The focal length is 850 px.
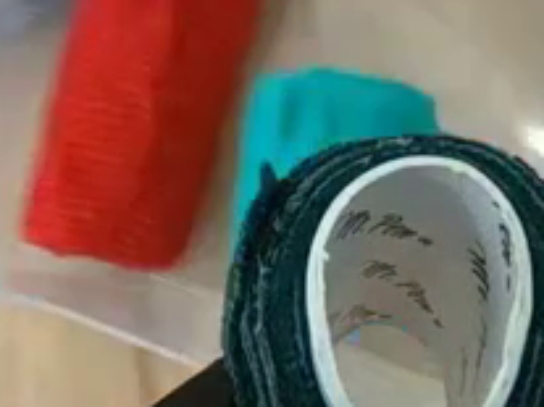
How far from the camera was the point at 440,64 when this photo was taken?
0.229 metres

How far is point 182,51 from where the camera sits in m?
0.203

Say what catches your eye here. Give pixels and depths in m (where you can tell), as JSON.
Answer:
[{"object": "teal roll", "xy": [324, 127]}, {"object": "red roll", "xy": [145, 43], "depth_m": 0.200}, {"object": "dark bandage roll", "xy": [408, 361]}]

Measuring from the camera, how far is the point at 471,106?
0.743ft

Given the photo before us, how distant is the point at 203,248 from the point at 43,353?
0.056m

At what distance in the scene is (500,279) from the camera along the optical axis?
93mm

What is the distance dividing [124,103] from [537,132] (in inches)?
4.19

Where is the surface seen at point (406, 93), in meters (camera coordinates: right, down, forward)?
(0.029, -0.024, 0.184)

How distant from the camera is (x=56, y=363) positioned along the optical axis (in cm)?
24.2

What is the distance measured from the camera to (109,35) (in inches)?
7.94

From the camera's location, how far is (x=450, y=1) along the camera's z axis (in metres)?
0.229

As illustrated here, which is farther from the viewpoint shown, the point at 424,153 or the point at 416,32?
the point at 416,32

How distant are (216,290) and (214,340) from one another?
1.4 cm

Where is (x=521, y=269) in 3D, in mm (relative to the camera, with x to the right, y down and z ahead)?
(26, 7, 88)

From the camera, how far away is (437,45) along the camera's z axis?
229mm

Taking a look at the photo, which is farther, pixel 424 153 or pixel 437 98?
pixel 437 98

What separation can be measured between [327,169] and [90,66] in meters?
0.122
